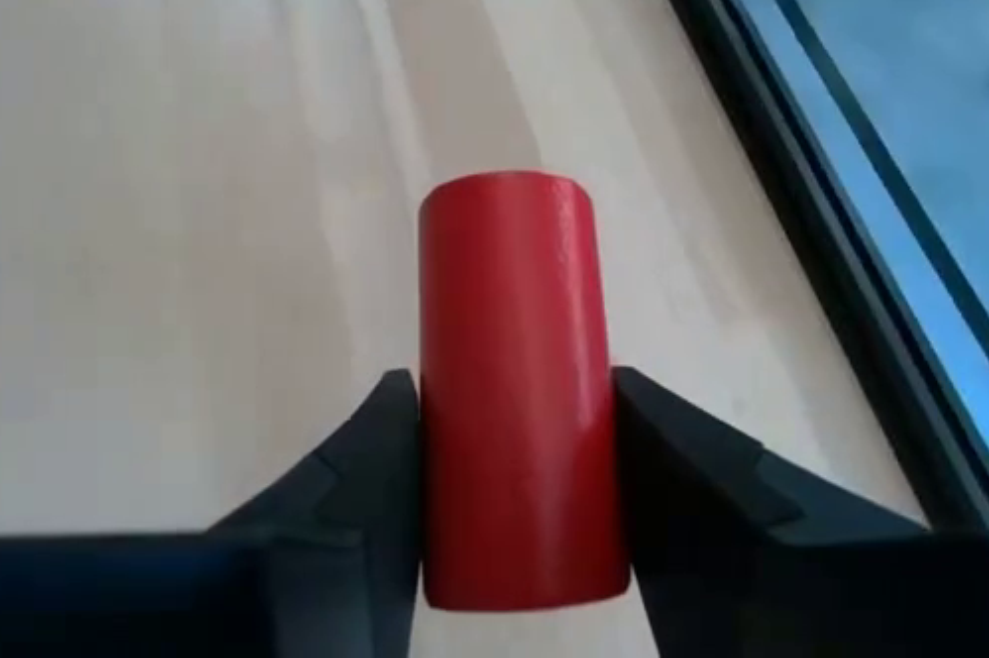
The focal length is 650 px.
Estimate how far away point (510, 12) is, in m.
0.302
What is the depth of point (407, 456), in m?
0.083
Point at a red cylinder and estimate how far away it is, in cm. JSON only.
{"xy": [522, 551], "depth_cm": 8.1}
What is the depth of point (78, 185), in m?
0.225
